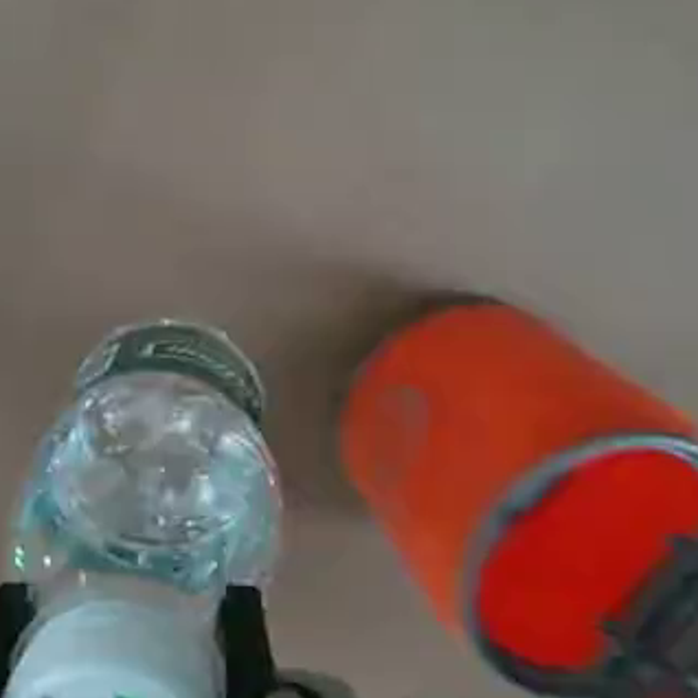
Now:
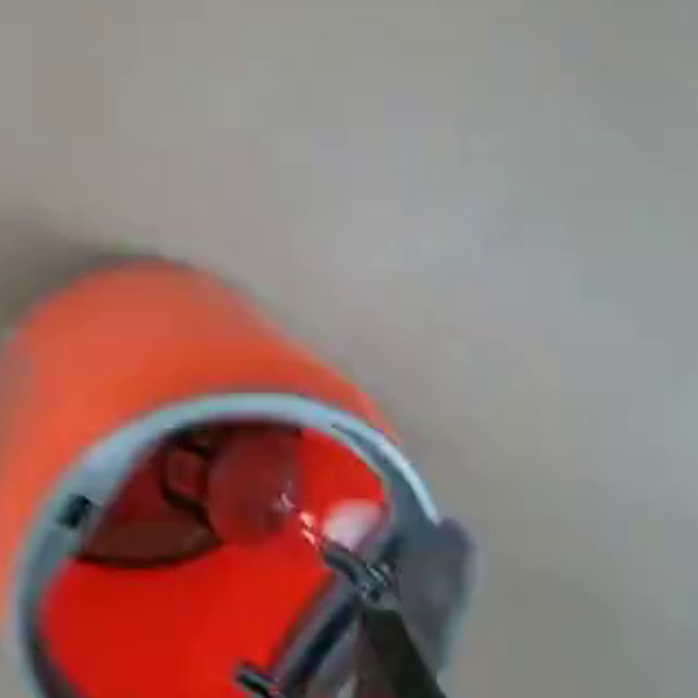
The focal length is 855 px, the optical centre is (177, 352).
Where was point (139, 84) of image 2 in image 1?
[465, 162]
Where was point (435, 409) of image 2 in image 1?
[690, 404]
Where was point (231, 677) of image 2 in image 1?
[589, 625]
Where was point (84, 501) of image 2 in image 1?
[514, 510]
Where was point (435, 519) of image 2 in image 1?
out of view
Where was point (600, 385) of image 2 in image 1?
out of view
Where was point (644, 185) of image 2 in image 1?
out of view
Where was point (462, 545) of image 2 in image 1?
out of view
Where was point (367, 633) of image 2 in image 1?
on the gripper
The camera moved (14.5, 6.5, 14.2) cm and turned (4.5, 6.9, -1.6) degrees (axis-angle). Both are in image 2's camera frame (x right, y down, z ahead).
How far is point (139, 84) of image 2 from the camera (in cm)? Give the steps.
Match in image 1: (465, 162)
Lens distortion: small
Corrected for the turn = (465, 162) rotated by (-4.5, -6.9, 1.6) degrees = (355, 243)
Parallax in x = 355 - 139 = 216 px
Pixels from centre = 355 - 177 = 178 px
Depth = (focal length * move right - pixels from centre * move ahead) / parallax = (855 * 14.5 - 178 * 14.2) / 216 = (12397.5 - 2527.6) / 216 = 9869.9 / 216 = 45.7 cm
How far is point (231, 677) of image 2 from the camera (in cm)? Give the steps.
Match in image 1: (589, 625)
Lens distortion: small
Corrected for the turn = (589, 625) rotated by (-4.5, -6.9, 1.6) degrees = (470, 696)
Parallax in x = 470 - 231 = 239 px
Pixels from centre = 470 - 177 = 293 px
Depth = (focal length * move right - pixels from centre * move ahead) / parallax = (855 * 14.5 - 293 * 14.2) / 239 = (12397.5 - 4160.6) / 239 = 8236.9 / 239 = 34.5 cm
